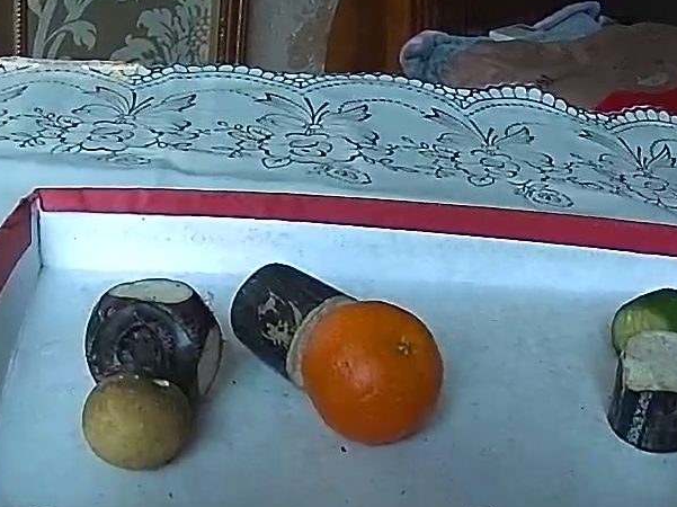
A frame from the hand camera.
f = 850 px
If the orange at (370, 361) shifted slightly left in the frame, would the horizontal distance between the orange at (370, 361) and the tan round fruit at (137, 421) shrink?
=> yes
To crop this photo so the orange at (370, 361) stays in but the tan round fruit at (137, 421) is cut off, which side should I trim from, left or right?
=> left
